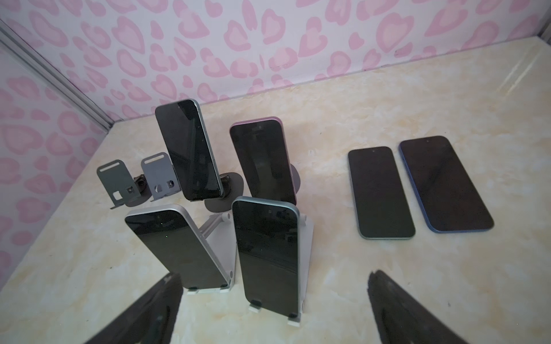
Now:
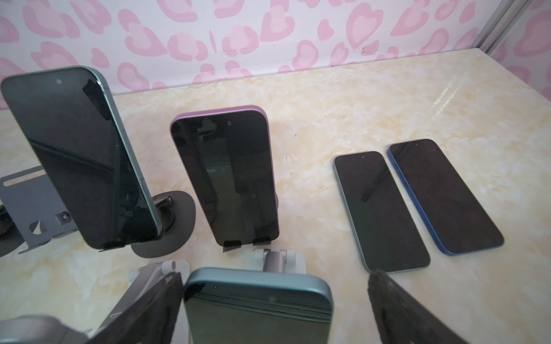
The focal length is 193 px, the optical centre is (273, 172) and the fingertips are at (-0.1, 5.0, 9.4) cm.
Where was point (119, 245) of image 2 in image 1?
[201, 199]
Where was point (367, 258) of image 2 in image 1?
[362, 227]
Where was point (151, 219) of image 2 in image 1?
[218, 186]
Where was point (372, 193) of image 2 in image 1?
[376, 180]
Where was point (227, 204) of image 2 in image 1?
[266, 185]
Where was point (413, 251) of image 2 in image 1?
[401, 225]
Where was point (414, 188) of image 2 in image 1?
[415, 177]
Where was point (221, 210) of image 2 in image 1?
[262, 189]
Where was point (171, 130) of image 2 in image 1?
[230, 131]
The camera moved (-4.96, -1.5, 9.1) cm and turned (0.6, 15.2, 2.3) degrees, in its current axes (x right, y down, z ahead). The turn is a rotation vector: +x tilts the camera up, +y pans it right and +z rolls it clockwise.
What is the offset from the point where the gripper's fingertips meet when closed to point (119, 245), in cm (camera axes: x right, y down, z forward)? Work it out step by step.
Match in image 1: (201, 199)
Lens distortion: small
Corrected for the turn = (201, 199) rotated by (-0.6, -15.2, -2.3) degrees = (136, 210)
Shift in y = 210 - 245 = -35 px
Pixels from centre = 210 - 172 = 38 px
Depth = (focal length * move down - pixels from centre * move ahead) / shift = (193 * (-1.5) - 38 * 9.1) / (-35) = (-289.5 - 345.8) / (-35) = -635.3 / (-35) = 18.2 cm
Right of the camera ~ -14.6 cm
Down from the camera ~ 6.4 cm
Offset = (right, down, depth) - fingertips = (-14.6, 6.4, 18.2) - (-0.1, 5.0, 9.4) = (-14.5, 1.4, 8.8) cm
Is that point where the fingertips would close? no
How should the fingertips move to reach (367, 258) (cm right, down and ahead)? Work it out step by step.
Match in image 1: (362, 227)
Lens distortion: small
Corrected for the turn = (362, 227) rotated by (-0.6, -15.2, -2.3) degrees = (308, 222)
Shift in x = 308 - 367 = -59 px
Pixels from centre = 308 - 273 = 35 px
Depth = (focal length * move right - pixels from centre * move ahead) / shift = (193 * (-4.96) - 35 * 9.1) / (-59) = (-957.28 - 318.5) / (-59) = -1275.78 / (-59) = 21.6 cm
Right of the camera ~ 10.5 cm
Down from the camera ~ 9.0 cm
Offset = (right, down, depth) - fingertips = (10.5, 9.0, 21.6) - (-0.1, 5.0, 9.4) = (10.6, 4.0, 12.2) cm
Is that point where the fingertips would close? no
